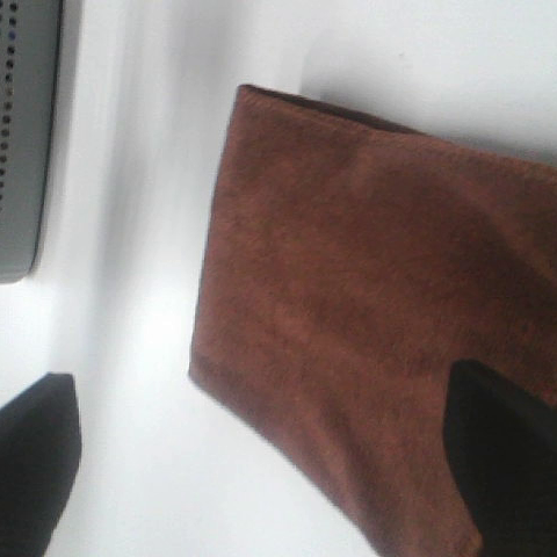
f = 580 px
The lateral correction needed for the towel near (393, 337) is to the right.
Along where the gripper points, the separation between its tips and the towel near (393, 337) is 41 mm.
